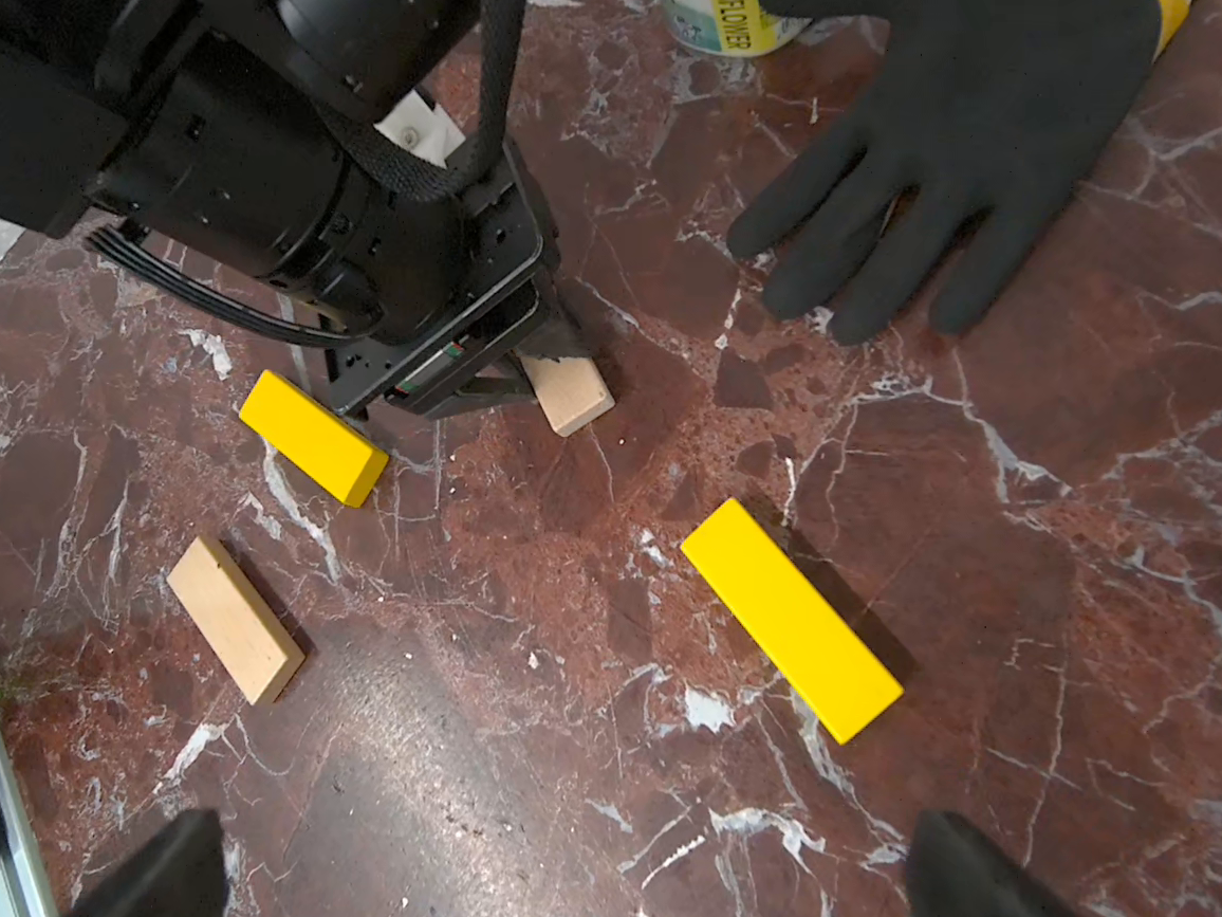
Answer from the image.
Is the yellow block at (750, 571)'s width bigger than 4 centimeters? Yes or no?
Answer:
No
